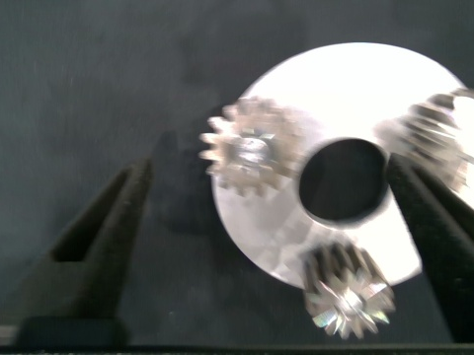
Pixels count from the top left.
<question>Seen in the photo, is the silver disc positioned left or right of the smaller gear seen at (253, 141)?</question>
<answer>right</answer>
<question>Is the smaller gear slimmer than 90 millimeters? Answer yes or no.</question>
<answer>Yes</answer>
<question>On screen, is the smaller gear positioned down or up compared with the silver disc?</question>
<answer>down</answer>
